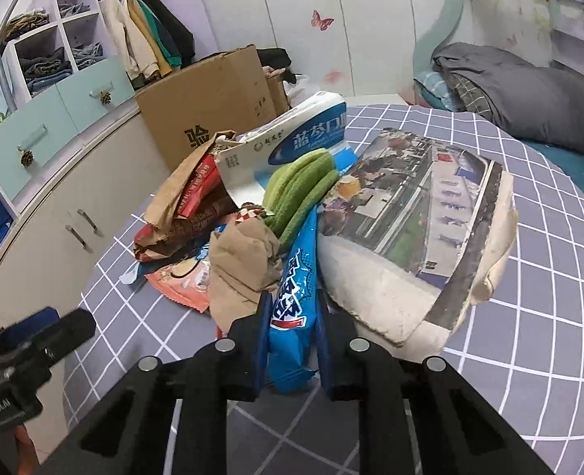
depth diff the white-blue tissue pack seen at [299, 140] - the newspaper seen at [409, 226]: 7.8 cm
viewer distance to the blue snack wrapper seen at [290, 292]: 10.9 cm
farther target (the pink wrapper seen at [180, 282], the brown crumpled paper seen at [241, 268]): the pink wrapper
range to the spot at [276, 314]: 10.3 cm
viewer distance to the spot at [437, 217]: 10.9 cm
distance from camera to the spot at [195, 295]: 15.2 cm
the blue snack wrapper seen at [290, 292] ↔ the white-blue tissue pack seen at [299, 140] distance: 12.9 cm
